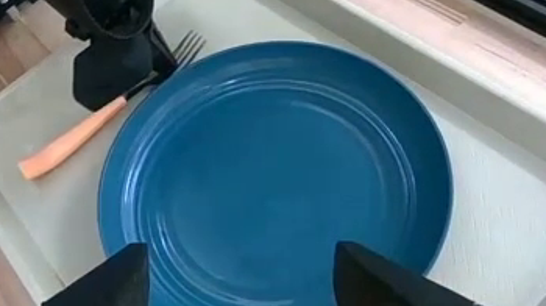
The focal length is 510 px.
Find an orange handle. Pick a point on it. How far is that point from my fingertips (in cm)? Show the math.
Where the fingertips would meet: pixel (248, 262), depth ≈ 10.9 cm
Orange handle: pixel (66, 142), depth ≈ 44.4 cm
Ahead = object depth − fingertip depth = 44.4 − 10.9 = 33.5 cm
Right of the fingertips ≈ -12.8 cm
Down from the fingertips ≈ -4.8 cm
Total distance = √(ahead² + right² + down²) = √(33.5² + (-12.8)² + (-4.8)²) = 36.2 cm
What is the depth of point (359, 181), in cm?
36.3
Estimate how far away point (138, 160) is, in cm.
40.1
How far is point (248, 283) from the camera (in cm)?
34.8
